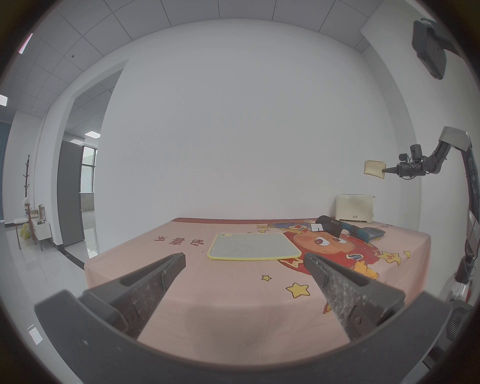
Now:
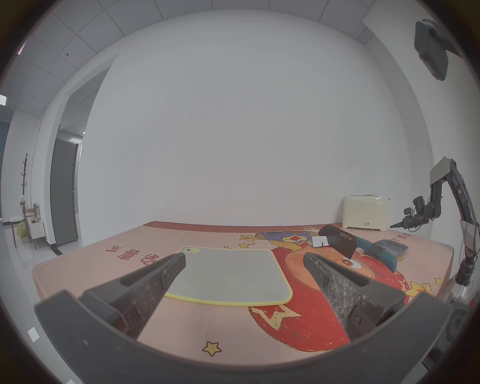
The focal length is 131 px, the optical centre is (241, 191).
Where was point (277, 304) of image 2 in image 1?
[293, 257]
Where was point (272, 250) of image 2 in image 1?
[283, 233]
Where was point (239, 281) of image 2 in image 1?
[267, 248]
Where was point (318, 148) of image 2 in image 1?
[315, 156]
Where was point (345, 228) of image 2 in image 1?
[337, 220]
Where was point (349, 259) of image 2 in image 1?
[338, 237]
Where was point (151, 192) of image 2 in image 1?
[175, 192]
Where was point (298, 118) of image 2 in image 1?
[299, 131]
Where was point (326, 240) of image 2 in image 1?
[321, 226]
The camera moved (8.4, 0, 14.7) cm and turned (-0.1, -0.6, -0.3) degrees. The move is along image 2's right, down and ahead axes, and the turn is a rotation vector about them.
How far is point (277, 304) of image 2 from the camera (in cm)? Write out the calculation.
Match in image 1: (293, 257)
Lens distortion: too large to triangulate
Depth ≈ 15.7 cm
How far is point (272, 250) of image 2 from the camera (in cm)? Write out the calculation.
Match in image 1: (283, 233)
Lens distortion: small
With the camera's turn undone = (283, 233) rotated by (0.1, 0.6, 0.3) degrees = (284, 233)
Shift in y = 233 - 250 = -17 px
Pixels from centre = 233 - 191 = 42 px
Depth = (focal length × move down - pixels from centre × move ahead) / shift = (131 × 0 - 42 × 14.7) / (-17) = (0 - 617.4) / (-17) = -617.4 / (-17) = 36.3 cm
